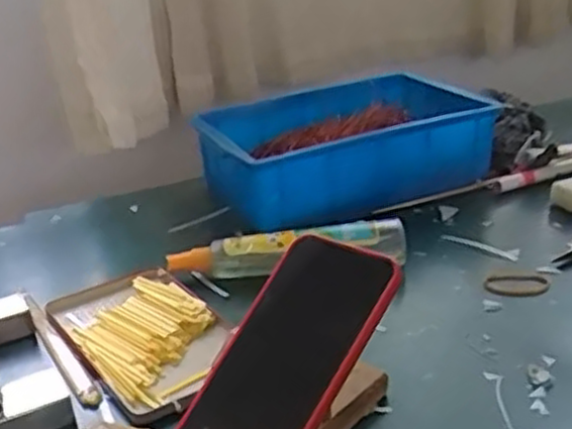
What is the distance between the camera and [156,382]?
557 mm

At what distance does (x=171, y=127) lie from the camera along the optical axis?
1127mm

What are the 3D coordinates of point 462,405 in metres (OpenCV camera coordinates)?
(0.122, 0.133, 0.530)

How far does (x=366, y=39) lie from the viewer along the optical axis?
127.5 centimetres

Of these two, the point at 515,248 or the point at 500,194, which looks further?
the point at 500,194

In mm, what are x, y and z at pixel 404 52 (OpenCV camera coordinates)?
(186, -253, 1292)

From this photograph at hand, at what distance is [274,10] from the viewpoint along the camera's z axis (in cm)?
118.5

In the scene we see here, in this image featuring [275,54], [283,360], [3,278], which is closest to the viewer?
[283,360]

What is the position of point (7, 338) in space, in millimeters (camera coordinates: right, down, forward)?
(-236, 105, 622)

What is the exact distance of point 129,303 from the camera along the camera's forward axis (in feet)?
2.121

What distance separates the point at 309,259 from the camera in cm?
50.9

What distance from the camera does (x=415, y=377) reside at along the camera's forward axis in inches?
21.88

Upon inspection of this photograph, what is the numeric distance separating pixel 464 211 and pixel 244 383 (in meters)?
0.317

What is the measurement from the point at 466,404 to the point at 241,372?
0.600 ft

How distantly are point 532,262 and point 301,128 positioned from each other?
300 millimetres

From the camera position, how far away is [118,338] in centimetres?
59.4

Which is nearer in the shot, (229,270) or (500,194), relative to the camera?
(229,270)

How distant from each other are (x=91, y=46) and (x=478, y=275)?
45.1 centimetres

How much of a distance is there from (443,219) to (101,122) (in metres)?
0.364

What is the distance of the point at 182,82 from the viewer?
3.679 ft

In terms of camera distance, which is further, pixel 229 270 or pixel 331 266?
pixel 229 270

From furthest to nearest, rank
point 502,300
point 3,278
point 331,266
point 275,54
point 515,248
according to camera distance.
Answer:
point 275,54 → point 3,278 → point 515,248 → point 502,300 → point 331,266

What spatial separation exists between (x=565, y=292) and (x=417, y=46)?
28.21 inches
